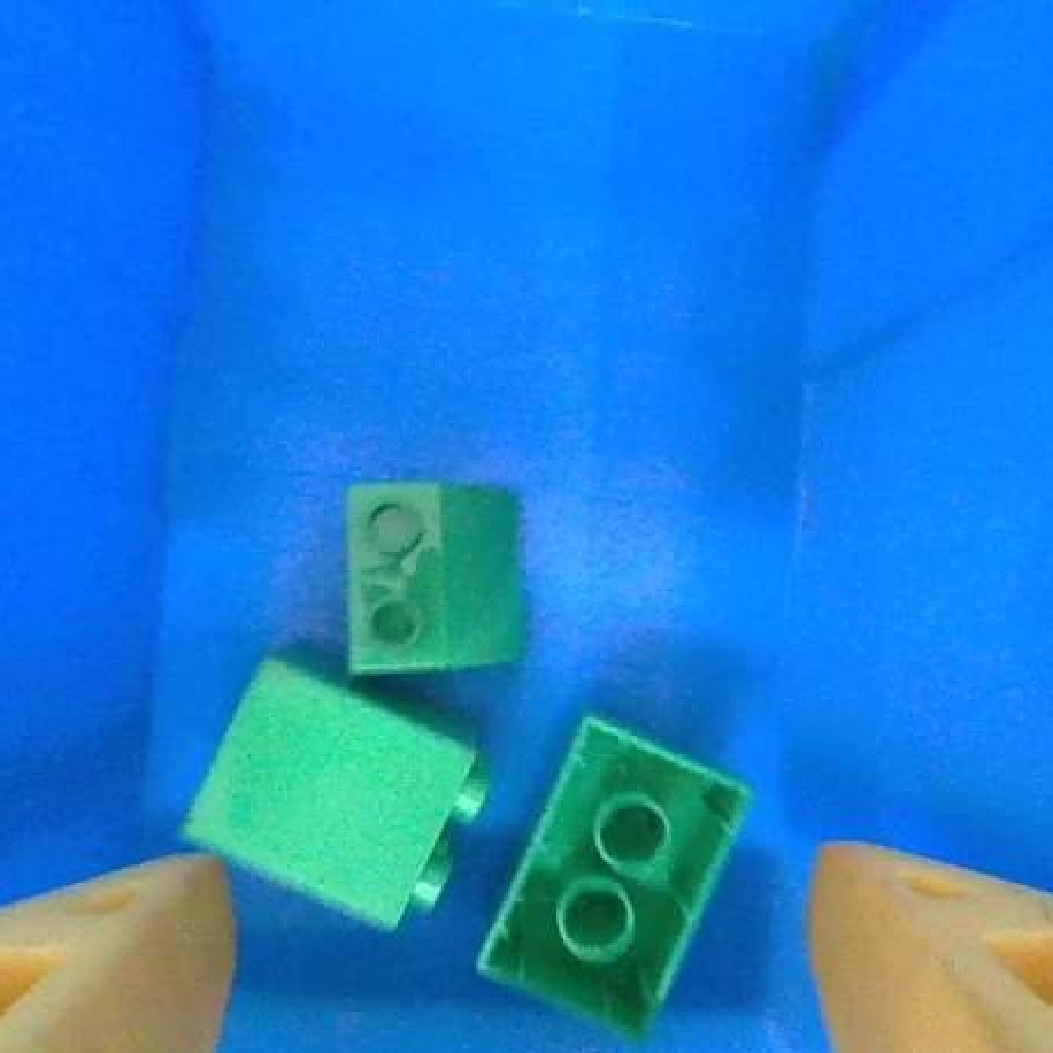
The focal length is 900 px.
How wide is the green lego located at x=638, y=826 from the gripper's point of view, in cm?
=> 3.1
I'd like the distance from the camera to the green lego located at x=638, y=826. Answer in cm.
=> 16.1
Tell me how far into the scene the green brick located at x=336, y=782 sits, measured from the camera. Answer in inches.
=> 5.8
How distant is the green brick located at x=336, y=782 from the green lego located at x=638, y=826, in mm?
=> 54
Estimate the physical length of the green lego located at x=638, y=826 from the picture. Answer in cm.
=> 4.7
